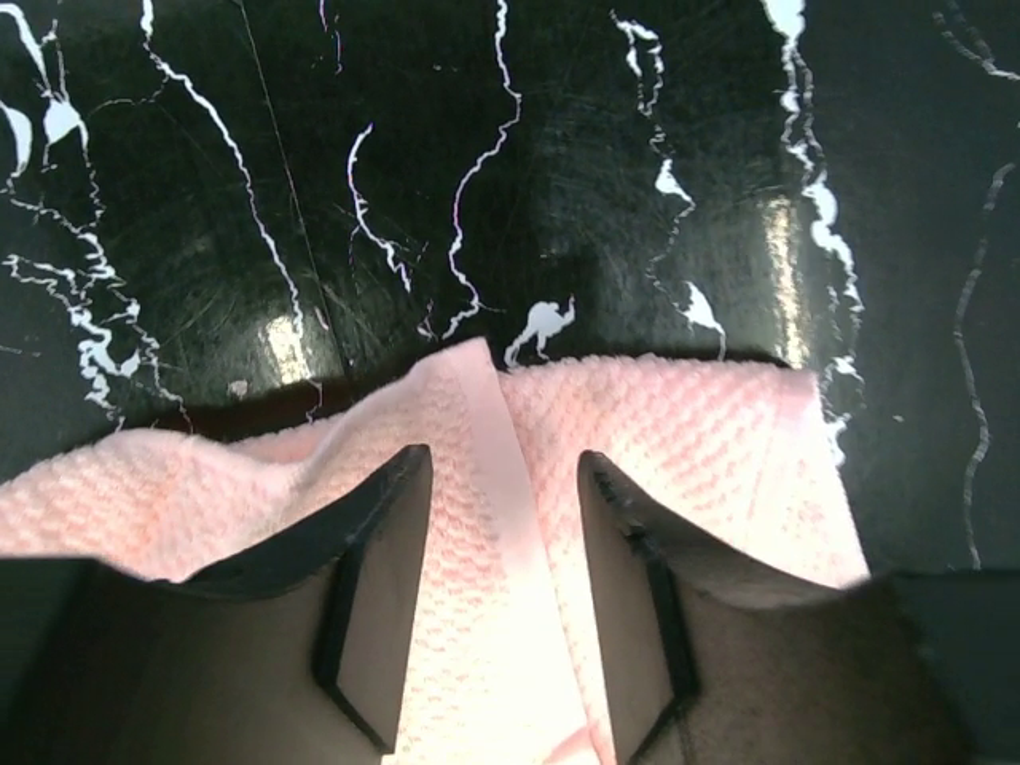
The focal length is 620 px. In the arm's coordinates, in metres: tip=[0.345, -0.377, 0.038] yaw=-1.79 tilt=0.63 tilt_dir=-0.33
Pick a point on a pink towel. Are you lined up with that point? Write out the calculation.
Pink towel: pixel (721, 439)
Spot straight below the gripper: (501, 454)
Offset right in the image ≈ 0.058 m
Offset up in the image ≈ 0.004 m
Image right, in the arm's axes = (cos(yaw), sin(yaw)) = (cos(-1.79), sin(-1.79)) = (-0.217, -0.976)
Image up, in the arm's axes = (-sin(yaw), cos(yaw)) = (0.976, -0.217)
Move = offset right · image right + offset up · image up = 0.058 · (-0.217, -0.976) + 0.004 · (0.976, -0.217) = (-0.009, -0.057) m
Target = tip + move = (0.345, -0.377) + (-0.009, -0.057) = (0.336, -0.434) m
Length of the move = √((-0.009)² + (-0.057)²) = 0.058 m
Lined up (within 0.02 m)? 0.058 ≥ 0.02, so no
